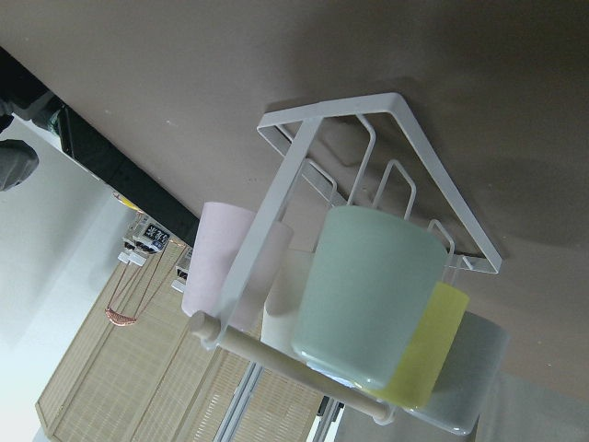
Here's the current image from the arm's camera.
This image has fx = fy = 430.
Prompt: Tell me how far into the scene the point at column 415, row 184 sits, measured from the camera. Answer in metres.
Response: 0.346 m from the camera.

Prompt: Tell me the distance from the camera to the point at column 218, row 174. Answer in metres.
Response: That's 0.521 m.

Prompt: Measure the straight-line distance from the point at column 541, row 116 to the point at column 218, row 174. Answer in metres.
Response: ~0.369 m

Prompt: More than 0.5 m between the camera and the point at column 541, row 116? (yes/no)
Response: No

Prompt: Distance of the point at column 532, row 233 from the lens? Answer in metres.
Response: It's about 0.336 m away.

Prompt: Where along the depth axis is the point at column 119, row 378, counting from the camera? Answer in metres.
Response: The point at column 119, row 378 sits about 1.847 m away.

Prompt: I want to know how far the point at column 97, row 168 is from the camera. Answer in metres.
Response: It's about 0.589 m away.

